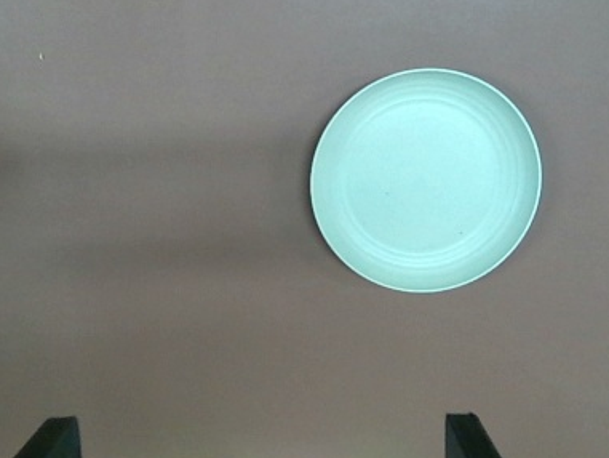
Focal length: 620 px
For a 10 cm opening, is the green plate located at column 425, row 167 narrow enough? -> No.
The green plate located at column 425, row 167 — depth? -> 61.6 cm.
